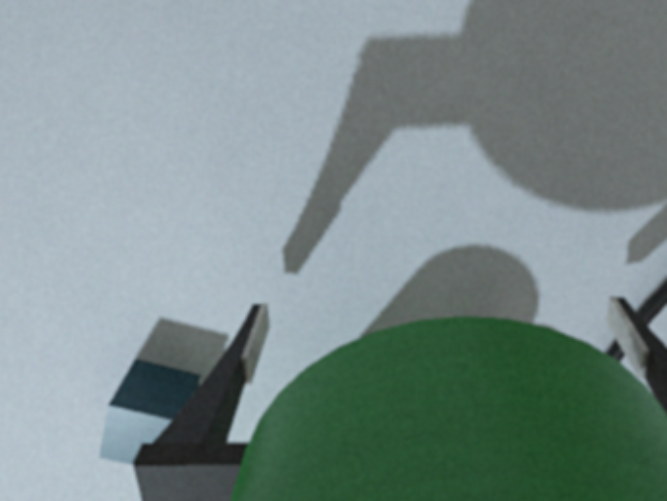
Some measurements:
Question: Estimate the true distance between point column 405, row 171 and the block at column 144, row 407.
Answer: 4.2 in

Question: Point column 470, row 225 is how far from the camera?
Answer: 7.3 in

Question: What's nearer the camera in this picture, point column 642, row 47 or the block at column 144, row 407?
Answer: Point column 642, row 47

